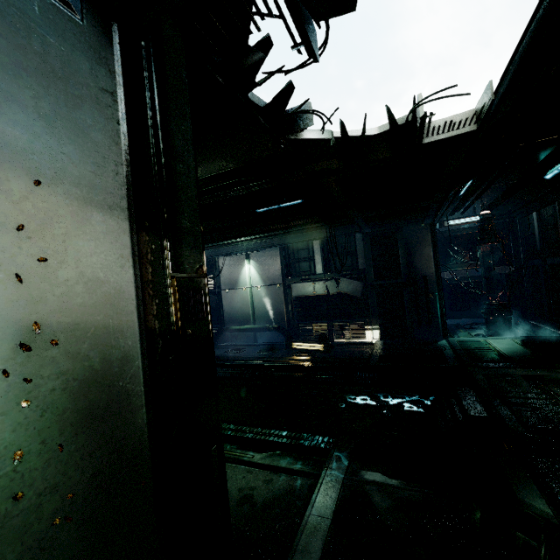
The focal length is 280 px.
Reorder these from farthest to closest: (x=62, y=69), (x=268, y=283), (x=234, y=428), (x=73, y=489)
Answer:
(x=268, y=283)
(x=234, y=428)
(x=62, y=69)
(x=73, y=489)

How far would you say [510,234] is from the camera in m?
12.4

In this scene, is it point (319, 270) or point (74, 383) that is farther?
point (319, 270)

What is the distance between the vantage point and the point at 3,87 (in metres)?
0.89

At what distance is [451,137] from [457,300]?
11.4 meters

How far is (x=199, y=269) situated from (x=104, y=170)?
68 centimetres

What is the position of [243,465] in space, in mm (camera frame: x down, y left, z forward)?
(2744, 539, 4152)

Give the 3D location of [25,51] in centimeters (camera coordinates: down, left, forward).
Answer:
(-78, 87, 95)

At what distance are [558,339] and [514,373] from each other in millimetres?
4053

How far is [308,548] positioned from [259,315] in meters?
10.7

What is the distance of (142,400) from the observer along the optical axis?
122 centimetres

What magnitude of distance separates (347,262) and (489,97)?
335 inches

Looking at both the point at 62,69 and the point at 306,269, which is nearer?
the point at 62,69

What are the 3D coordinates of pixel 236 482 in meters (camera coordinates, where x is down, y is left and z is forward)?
(2.74, 0.59, 3.79)

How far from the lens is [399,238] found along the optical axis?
10.5m

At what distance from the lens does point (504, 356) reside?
749 cm

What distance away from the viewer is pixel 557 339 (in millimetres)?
8555

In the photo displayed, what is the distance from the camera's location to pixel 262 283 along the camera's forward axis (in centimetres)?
1312

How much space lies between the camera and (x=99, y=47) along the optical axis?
1.21 m

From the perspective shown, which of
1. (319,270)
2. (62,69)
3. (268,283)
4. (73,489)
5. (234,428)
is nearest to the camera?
(73,489)

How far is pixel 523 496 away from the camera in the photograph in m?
2.97

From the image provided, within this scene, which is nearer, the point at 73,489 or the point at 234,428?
the point at 73,489

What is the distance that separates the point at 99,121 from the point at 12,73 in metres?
0.28
